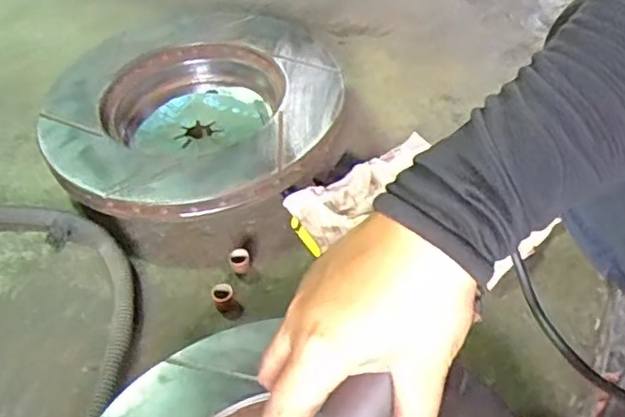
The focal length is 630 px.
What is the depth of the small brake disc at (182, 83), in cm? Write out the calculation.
Edges: (42, 156), (344, 79)
Actual span ~ 27.5 cm
Span in the image = sqrt((344 - 42)**2 + (156 - 79)**2) = 312 px
Depth = focal length * actual span / span in the image = 630 * 27.5 / 312 = 55.5 cm
